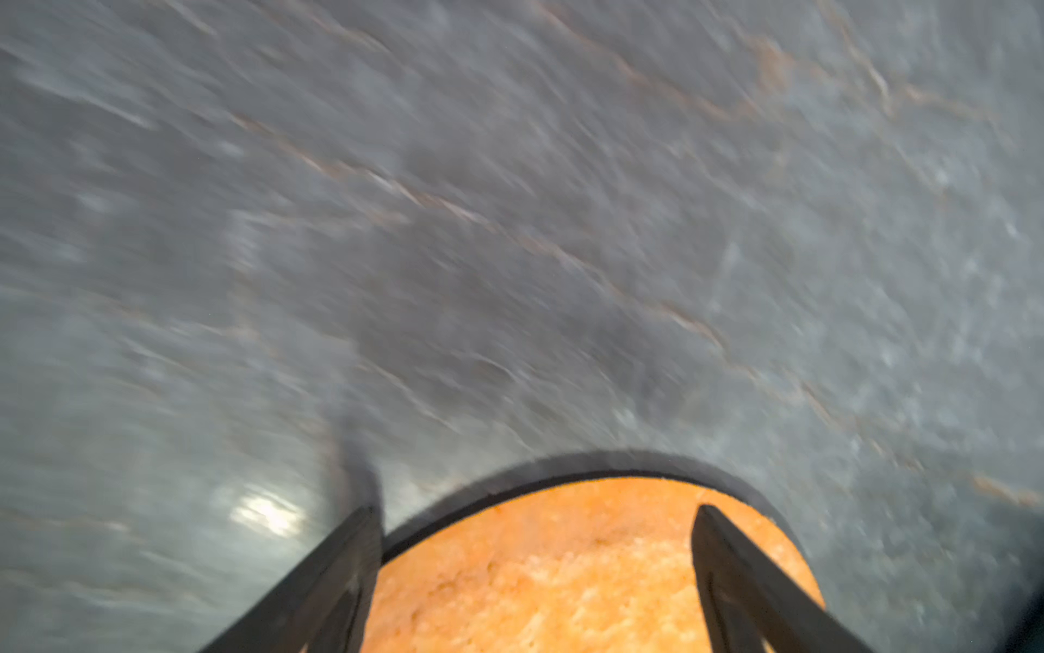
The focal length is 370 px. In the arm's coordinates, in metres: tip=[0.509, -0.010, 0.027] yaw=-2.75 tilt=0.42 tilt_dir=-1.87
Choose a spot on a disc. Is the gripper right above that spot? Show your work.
Disc: at (565, 577)
Spot straight below the gripper: (519, 517)
Gap right in the image: about 0.014 m
Gap up in the image: about -0.020 m
Image right, in the arm's axes = (cos(yaw), sin(yaw)) = (cos(-2.75), sin(-2.75)) = (-0.924, -0.382)
Image up, in the arm's axes = (-sin(yaw), cos(yaw)) = (0.382, -0.924)
Move = gap right * image right + gap up * image up = 0.014 * (-0.924, -0.382) + (-0.020) * (0.382, -0.924) = (-0.021, 0.013) m
Target = tip + move = (0.509, -0.010) + (-0.021, 0.013) = (0.488, 0.003) m
Distance to move = sqrt((-0.021)^2 + 0.013^2) = 0.025 m
Lined up (within 0.02 m)? 0.025 >= 0.02, so no
